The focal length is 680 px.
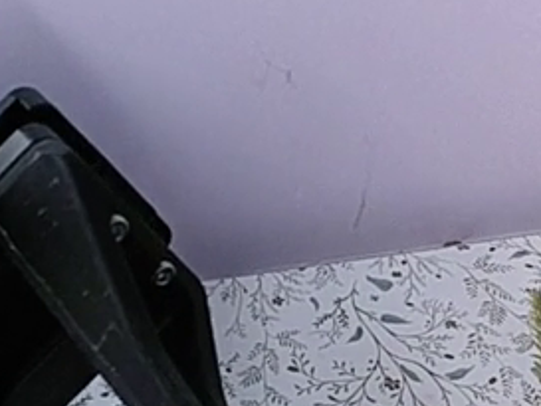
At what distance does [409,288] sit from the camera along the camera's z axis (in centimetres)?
71.9

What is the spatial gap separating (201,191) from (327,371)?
10.17 inches

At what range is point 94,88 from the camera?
0.68 meters

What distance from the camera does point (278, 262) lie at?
2.707 ft

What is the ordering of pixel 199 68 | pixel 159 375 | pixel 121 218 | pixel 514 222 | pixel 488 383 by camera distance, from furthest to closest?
pixel 514 222 → pixel 199 68 → pixel 488 383 → pixel 121 218 → pixel 159 375

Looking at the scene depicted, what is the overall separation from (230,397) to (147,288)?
1.529 ft

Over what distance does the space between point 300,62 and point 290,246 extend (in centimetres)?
23.0

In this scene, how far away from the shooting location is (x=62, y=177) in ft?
0.42

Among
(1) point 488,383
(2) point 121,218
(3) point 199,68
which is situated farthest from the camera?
(3) point 199,68

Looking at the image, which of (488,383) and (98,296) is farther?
(488,383)

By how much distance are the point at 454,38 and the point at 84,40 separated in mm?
395

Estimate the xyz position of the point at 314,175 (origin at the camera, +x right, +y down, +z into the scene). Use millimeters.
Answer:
(50, -32, 774)

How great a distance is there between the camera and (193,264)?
31.76 inches

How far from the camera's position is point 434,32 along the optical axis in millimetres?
714

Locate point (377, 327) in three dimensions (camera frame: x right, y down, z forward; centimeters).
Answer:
(10.8, 12.4, 66.6)

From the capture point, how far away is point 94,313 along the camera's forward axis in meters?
0.12

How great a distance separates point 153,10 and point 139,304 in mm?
571

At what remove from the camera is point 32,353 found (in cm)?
16.0

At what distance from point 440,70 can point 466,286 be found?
0.787ft

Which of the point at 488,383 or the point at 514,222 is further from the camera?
the point at 514,222

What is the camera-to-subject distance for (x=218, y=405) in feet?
0.44

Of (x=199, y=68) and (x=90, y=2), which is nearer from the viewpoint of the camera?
(x=90, y=2)

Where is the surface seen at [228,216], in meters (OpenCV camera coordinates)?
(-0.048, 0.016, 0.781)
